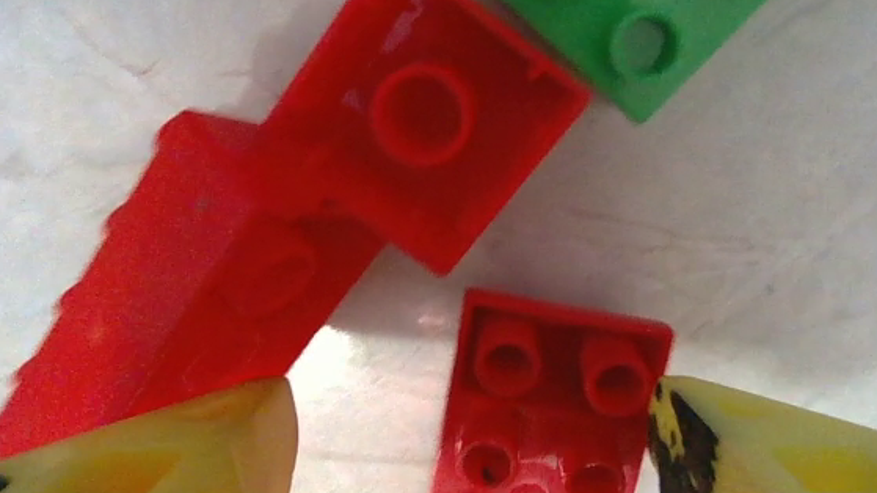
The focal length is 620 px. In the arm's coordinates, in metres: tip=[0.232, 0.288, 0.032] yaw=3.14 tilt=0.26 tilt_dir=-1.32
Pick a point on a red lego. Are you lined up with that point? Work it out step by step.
Red lego: at (542, 426)
Going straight down, the gripper lands at: (475, 390)
Gap right in the picture ≈ 0.010 m
Gap up in the picture ≈ -0.007 m
Picture right, in the arm's axes = (cos(yaw), sin(yaw)) = (cos(3.14), sin(3.14)) = (-1.000, 0.002)
Picture up, in the arm's axes = (-sin(yaw), cos(yaw)) = (-0.002, -1.000)
Move = gap right × picture right + gap up × picture up = 0.010 × (-1.000, 0.002) + (-0.007) × (-0.002, -1.000) = (-0.010, 0.007) m
Target = tip + move = (0.232, 0.288) + (-0.010, 0.007) = (0.222, 0.295) m
Length of the move = √((-0.010)² + 0.007²) = 0.012 m
Lined up (within 0.02 m)? 0.012 < 0.02, so yes
